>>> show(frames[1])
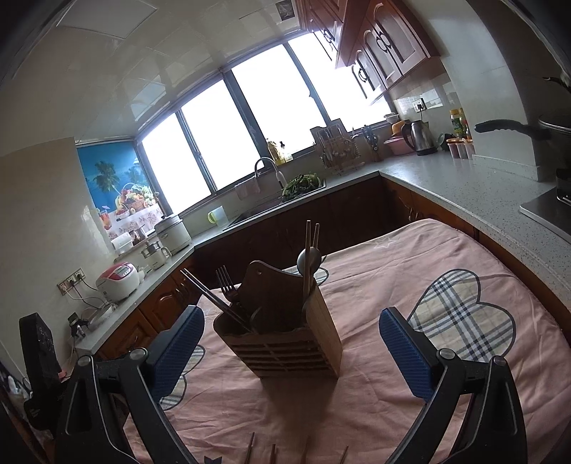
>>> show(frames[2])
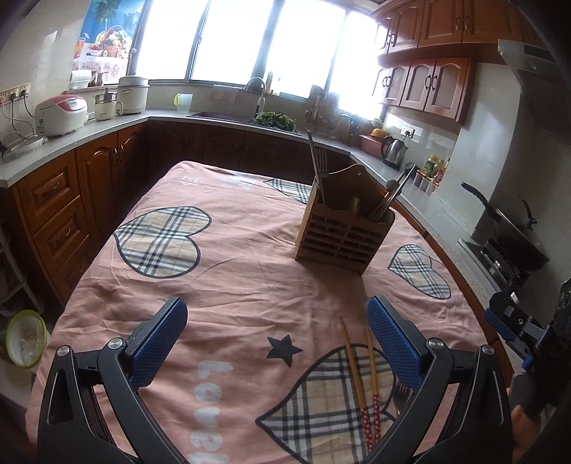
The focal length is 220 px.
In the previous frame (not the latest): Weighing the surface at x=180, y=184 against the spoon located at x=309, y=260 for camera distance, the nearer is the spoon located at x=309, y=260.
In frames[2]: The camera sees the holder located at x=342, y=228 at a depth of 35 centimeters.
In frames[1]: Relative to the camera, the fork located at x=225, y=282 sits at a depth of 33 centimeters.
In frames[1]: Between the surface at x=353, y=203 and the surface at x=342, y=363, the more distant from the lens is the surface at x=353, y=203.
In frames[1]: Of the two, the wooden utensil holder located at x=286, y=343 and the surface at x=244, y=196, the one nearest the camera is the wooden utensil holder located at x=286, y=343.
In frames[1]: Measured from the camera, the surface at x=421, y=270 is 38 centimeters away.
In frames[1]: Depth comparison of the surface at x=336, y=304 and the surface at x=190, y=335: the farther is the surface at x=336, y=304.
